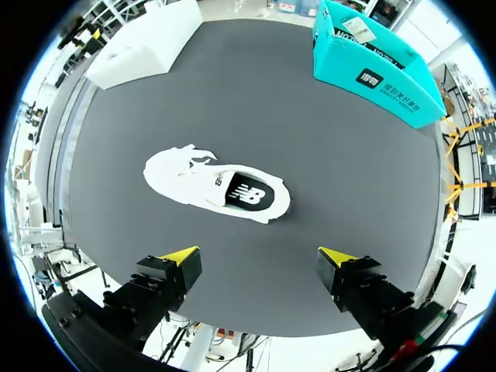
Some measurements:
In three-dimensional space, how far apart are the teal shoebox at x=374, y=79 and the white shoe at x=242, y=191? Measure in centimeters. 40.0 cm
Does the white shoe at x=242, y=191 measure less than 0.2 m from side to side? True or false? true
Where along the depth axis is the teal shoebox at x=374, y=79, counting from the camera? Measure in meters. 0.240 m
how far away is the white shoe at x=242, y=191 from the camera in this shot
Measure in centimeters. 28.4 cm
